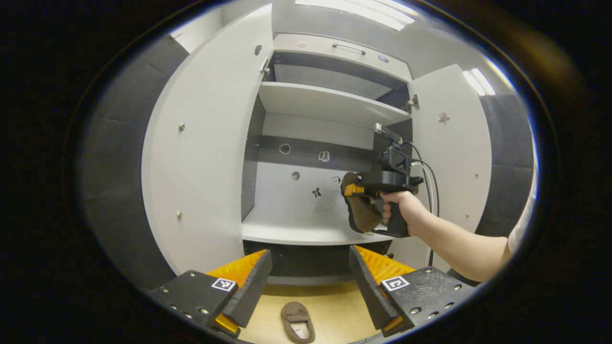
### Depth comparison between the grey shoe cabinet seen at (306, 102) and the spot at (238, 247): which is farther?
grey shoe cabinet seen at (306, 102)

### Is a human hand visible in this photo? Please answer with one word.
Yes

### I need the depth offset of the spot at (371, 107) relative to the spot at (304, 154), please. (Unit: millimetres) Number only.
-195

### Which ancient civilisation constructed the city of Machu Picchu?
The Inca civilisation

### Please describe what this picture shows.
A person uses a hand-held gripper to hold a brown shoe at an open white cabinet, while another brown shoe lies below between the orange and black jaws of a second gripper.

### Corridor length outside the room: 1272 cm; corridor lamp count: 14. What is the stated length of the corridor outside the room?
The stated length of the corridor is 1272 cm.

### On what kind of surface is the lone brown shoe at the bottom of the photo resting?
It is resting on a light, yellowish-tan surface.

